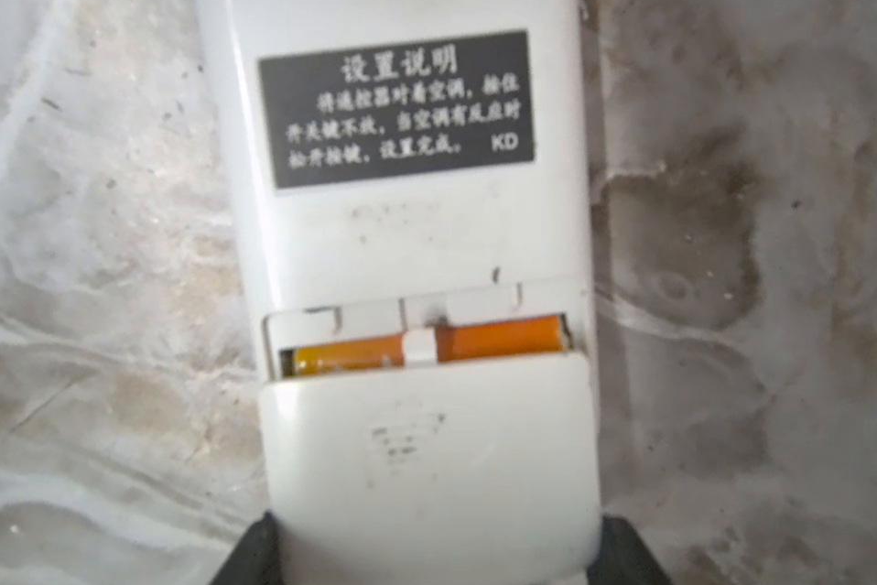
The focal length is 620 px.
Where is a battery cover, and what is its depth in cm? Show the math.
Location: (432, 464)
Edge pixels: (269, 498), (597, 466)
Size in pixels = √((597 − 269)² + (498 − 466)²) = 330 px
True size ≈ 4.7 cm
Distance from the camera = focal length × true size ÷ size in pixels = 620 × 4.7 ÷ 330 = 8.8 cm
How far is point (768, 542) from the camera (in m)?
0.124
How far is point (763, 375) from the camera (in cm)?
11.7
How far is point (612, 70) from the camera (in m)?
0.104
